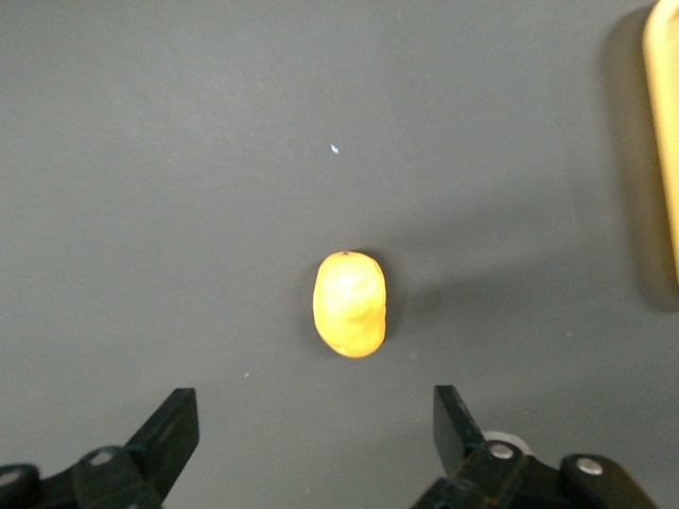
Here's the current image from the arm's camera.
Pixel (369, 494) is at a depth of 17 inches.
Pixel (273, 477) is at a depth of 17 inches.
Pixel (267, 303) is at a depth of 15 inches.
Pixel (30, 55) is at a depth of 13 inches.
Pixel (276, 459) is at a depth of 16 inches.
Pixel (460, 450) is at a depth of 5 inches.
